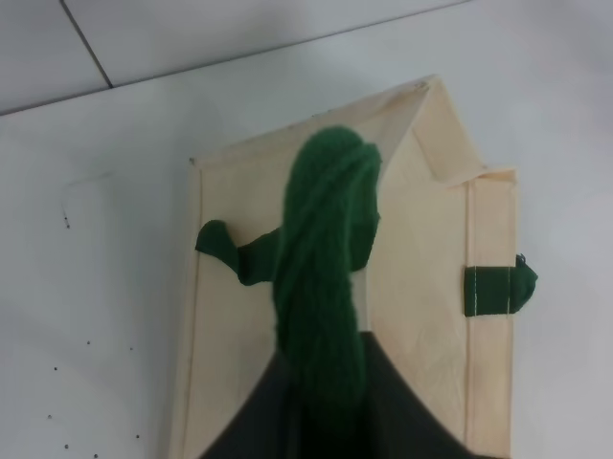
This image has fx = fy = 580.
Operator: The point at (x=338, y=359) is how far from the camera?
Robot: About 3.7 inches.
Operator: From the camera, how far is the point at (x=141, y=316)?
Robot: About 18.6 inches.
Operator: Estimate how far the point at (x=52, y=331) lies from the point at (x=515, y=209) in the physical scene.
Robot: About 15.3 inches.
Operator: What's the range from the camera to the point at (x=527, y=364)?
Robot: About 18.8 inches.
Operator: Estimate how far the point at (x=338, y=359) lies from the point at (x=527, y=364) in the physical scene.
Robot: About 16.9 inches.
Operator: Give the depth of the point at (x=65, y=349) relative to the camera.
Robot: About 18.3 inches.
